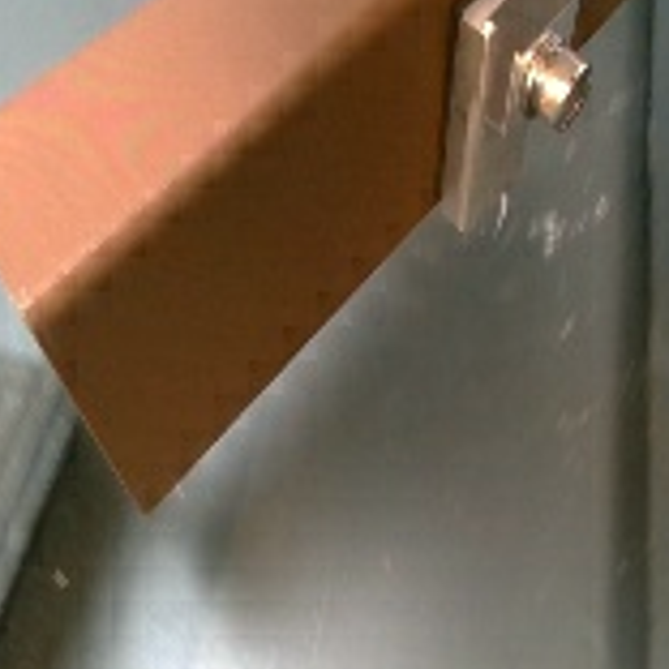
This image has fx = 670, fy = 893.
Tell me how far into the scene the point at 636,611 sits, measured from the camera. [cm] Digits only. 14.9
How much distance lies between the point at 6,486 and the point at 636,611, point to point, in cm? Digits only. 14.4
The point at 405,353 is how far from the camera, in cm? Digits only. 17.6
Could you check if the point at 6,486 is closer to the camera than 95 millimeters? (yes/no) no
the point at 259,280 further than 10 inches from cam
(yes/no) no
